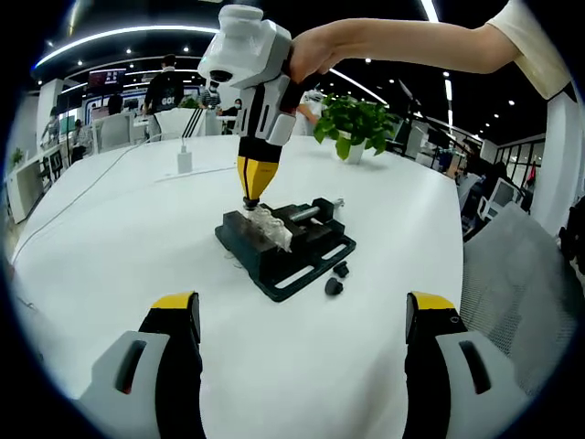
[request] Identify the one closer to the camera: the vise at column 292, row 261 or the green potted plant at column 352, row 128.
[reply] the vise
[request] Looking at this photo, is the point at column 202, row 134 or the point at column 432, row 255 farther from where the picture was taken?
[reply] the point at column 202, row 134
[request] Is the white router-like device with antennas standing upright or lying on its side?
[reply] It is standing upright on the table.
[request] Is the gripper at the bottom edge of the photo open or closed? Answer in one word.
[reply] Open
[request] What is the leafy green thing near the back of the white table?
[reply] It is a potted plant in a white pot.
